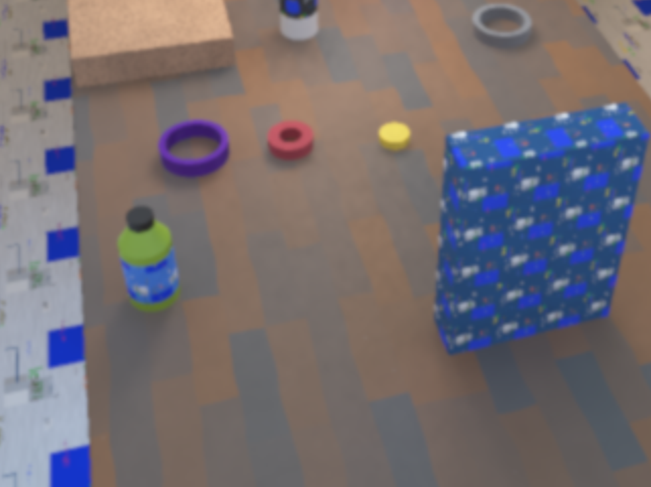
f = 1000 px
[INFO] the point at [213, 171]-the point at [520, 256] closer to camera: point at [520, 256]
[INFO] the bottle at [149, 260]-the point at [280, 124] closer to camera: bottle at [149, 260]
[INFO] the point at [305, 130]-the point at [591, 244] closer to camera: point at [591, 244]
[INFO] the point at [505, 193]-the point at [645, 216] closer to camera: point at [505, 193]
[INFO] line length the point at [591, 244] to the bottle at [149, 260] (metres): 0.5
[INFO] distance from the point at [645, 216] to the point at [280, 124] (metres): 0.5
